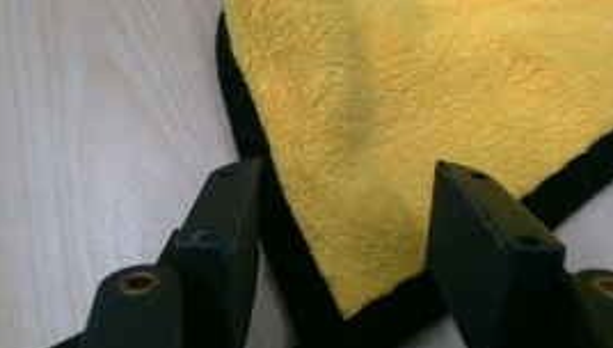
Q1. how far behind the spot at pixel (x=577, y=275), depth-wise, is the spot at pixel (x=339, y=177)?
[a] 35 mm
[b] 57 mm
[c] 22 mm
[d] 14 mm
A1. [a]

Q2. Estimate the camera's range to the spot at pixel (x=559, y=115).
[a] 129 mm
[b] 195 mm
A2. [a]

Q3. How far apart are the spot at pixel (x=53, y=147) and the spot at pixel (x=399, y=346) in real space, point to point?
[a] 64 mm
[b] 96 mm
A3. [b]

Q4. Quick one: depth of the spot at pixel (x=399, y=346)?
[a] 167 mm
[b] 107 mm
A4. [b]

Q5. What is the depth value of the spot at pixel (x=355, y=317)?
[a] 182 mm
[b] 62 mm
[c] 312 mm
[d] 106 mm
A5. [d]

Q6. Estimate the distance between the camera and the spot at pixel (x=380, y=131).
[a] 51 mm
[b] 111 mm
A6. [b]

